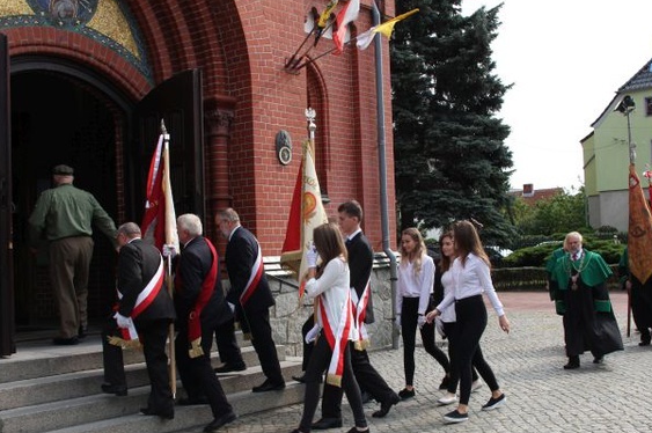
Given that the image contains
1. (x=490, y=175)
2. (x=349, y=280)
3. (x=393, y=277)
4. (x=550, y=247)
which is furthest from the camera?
(x=550, y=247)

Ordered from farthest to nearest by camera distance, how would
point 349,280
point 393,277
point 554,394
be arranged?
point 393,277
point 554,394
point 349,280

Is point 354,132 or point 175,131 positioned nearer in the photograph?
point 175,131

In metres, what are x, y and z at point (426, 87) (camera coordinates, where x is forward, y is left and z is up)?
(22.91, -2.83, 3.62)

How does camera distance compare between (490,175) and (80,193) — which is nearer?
(80,193)

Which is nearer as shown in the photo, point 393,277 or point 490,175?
point 393,277

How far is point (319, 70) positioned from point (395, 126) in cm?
1009

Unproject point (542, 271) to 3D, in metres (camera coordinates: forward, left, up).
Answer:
(27.51, -7.35, -1.87)

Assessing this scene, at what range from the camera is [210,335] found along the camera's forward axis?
7.36 metres

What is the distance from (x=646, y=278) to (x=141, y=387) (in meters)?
8.17

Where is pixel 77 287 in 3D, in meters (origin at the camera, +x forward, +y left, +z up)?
(8.77, 2.68, -0.77)

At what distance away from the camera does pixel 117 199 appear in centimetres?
1077

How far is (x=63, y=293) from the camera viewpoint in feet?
27.2

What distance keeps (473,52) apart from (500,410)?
54.8 ft

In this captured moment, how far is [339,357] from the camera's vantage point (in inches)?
267

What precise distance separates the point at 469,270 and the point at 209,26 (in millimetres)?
5081

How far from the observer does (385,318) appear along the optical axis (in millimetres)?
12832

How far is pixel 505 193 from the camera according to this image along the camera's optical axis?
23.6 m

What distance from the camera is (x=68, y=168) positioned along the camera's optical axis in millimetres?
8816

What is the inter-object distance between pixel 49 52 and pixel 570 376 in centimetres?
708

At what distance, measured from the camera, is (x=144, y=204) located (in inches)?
394

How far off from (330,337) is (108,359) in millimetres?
1976

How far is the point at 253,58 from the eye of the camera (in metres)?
10.5
